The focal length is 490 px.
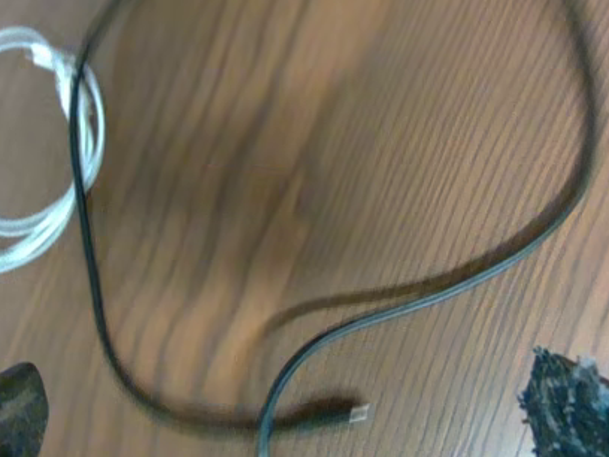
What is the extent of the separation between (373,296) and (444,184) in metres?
0.06

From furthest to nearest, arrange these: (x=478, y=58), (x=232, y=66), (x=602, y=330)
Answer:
(x=232, y=66) → (x=478, y=58) → (x=602, y=330)

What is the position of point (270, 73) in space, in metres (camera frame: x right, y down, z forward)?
(-0.017, -0.078, 0.245)

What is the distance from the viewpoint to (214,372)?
225 mm

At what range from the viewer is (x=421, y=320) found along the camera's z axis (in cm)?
21.3

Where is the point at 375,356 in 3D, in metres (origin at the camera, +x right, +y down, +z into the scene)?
(0.031, 0.056, 0.213)

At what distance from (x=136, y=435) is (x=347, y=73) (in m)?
0.20

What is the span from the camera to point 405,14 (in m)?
0.24

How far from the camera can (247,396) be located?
22.0 centimetres

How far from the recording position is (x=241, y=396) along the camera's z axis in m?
0.22

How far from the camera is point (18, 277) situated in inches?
9.97

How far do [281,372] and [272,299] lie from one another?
0.03m

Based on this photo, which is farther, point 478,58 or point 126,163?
point 126,163

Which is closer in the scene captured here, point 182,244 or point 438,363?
point 438,363

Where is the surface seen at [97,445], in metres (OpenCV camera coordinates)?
(-0.102, 0.107, 0.229)

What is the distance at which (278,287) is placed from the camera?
226 mm

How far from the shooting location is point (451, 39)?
231 millimetres

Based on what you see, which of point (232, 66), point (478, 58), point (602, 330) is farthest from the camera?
point (232, 66)

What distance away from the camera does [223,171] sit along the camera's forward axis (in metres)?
0.24

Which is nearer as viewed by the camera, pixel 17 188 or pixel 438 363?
pixel 438 363

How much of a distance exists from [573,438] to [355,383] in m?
0.14

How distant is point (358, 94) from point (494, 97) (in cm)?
6.0

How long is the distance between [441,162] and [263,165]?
83mm
